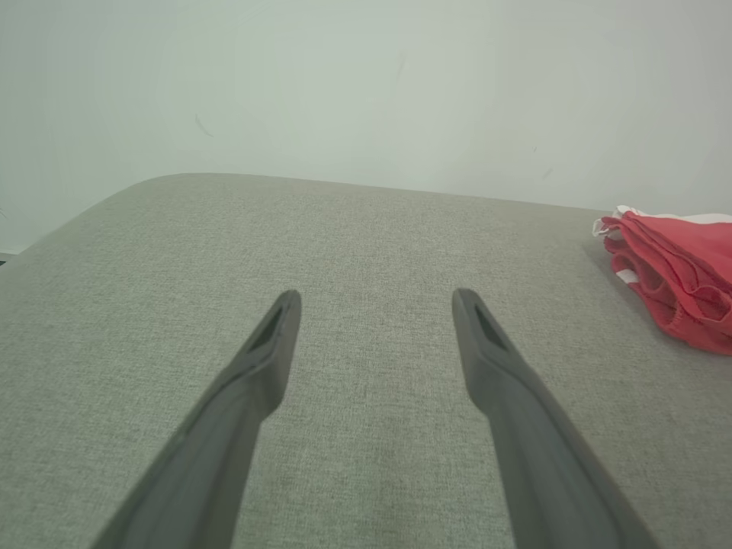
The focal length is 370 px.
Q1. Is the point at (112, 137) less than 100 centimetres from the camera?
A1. Yes.

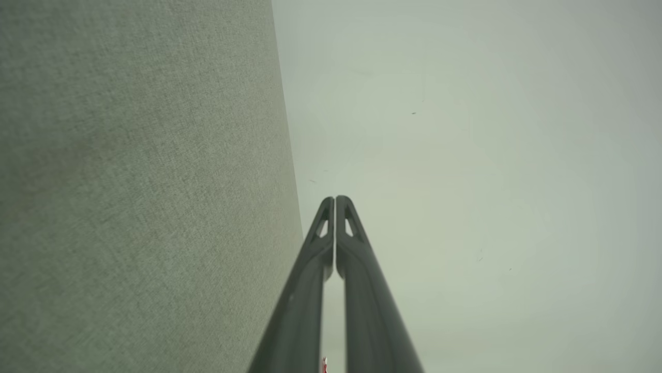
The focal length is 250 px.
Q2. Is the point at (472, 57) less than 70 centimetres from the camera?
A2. Yes.

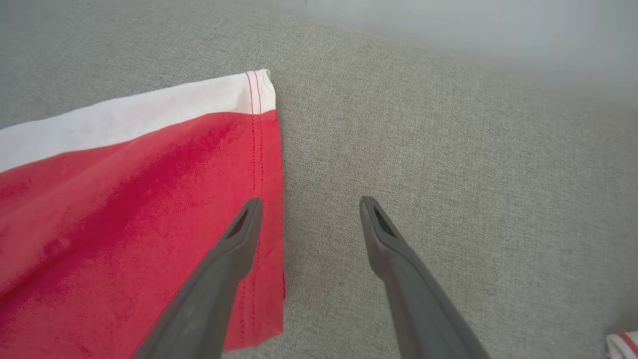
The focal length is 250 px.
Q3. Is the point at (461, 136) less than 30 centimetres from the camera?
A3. Yes.

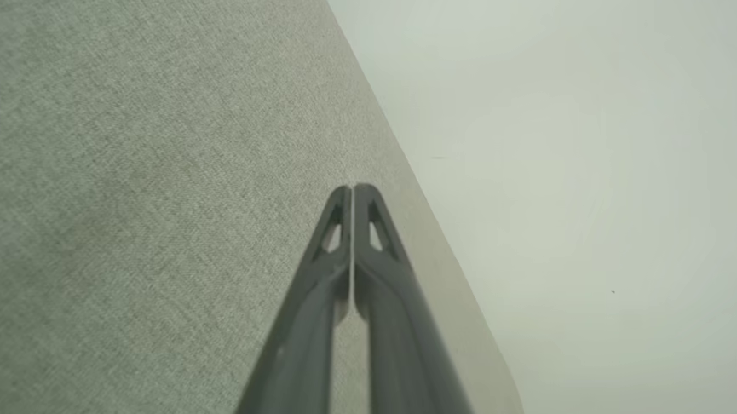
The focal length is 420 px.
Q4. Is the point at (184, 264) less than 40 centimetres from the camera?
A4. Yes.

